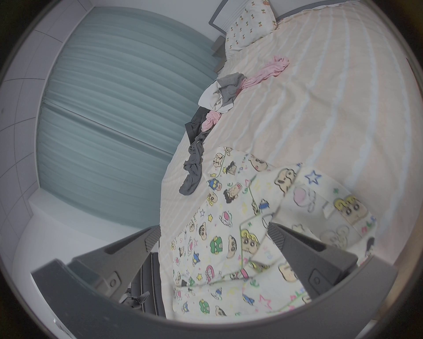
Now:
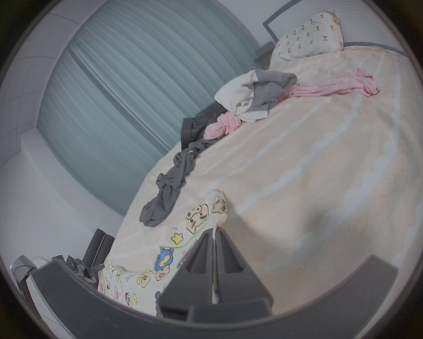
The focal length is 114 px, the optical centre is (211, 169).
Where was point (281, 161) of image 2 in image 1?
[241, 125]
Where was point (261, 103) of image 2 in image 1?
[227, 99]
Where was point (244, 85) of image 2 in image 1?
[214, 92]
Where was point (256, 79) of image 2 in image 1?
[220, 86]
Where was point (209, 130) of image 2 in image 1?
[204, 125]
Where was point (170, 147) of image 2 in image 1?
[172, 152]
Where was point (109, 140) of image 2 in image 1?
[117, 168]
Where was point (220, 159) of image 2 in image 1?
[217, 137]
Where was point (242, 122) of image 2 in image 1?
[221, 113]
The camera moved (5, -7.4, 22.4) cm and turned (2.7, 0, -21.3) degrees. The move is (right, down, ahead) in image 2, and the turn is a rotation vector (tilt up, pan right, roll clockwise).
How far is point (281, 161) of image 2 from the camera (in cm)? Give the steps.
Match in image 1: (241, 125)
Lens distortion: too large to triangulate
Estimated depth ≈ 14.6 cm
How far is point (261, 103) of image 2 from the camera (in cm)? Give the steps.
Match in image 1: (227, 99)
Lens distortion: too large to triangulate
Estimated depth ≈ 26.3 cm
